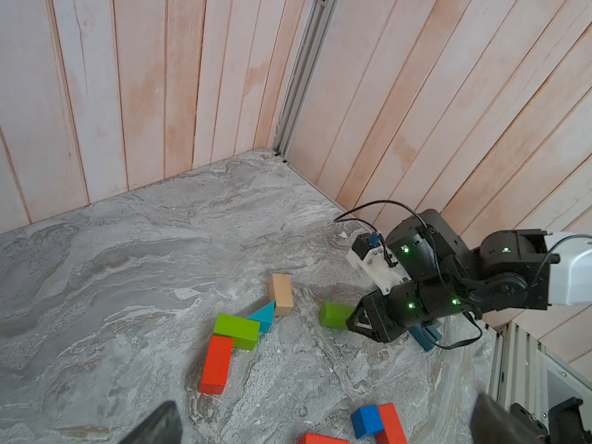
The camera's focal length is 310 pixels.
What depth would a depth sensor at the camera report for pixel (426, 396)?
18.9 in
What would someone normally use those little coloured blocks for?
They are normally used as toys for stacking and building things.
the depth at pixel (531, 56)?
20.2 in
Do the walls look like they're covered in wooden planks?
Yes, they do.
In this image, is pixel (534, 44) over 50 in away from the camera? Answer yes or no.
No
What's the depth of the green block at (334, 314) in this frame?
19.8 in
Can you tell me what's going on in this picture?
A black and white robot arm is reaching down among colourful toy blocks on a grey marbled surface, with wood-panelled walls behind.
